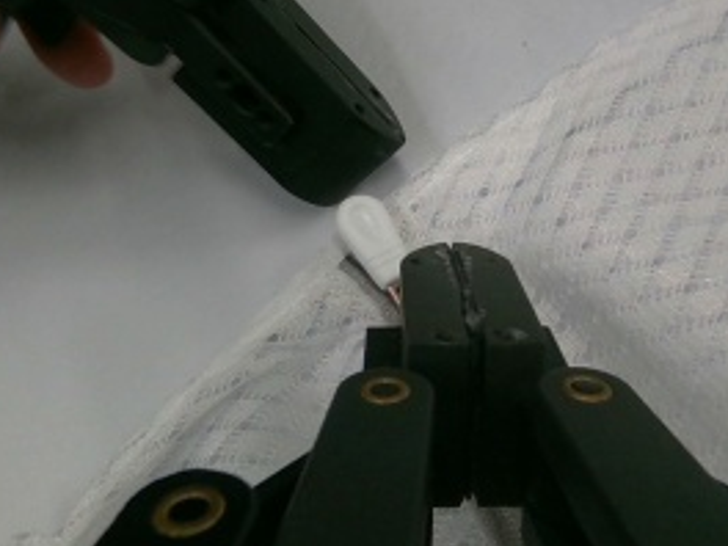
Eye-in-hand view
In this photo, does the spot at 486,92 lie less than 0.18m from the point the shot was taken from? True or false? true
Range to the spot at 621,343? about 0.100m
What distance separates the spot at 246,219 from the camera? about 0.141m
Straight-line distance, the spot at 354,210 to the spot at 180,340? about 0.054m
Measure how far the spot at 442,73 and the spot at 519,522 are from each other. about 0.101m
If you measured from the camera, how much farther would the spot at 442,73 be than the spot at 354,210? about 0.037m
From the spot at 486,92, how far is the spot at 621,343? about 0.065m
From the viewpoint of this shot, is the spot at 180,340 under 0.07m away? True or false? false
